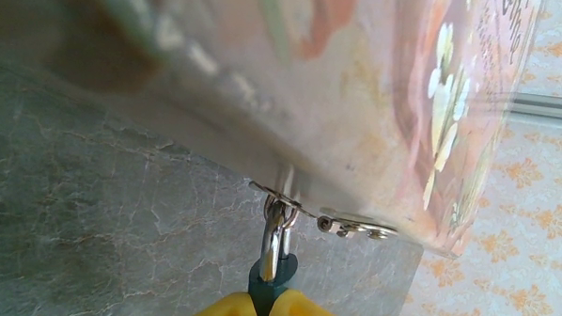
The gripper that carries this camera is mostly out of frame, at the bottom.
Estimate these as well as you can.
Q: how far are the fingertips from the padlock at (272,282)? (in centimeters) 1.0 cm
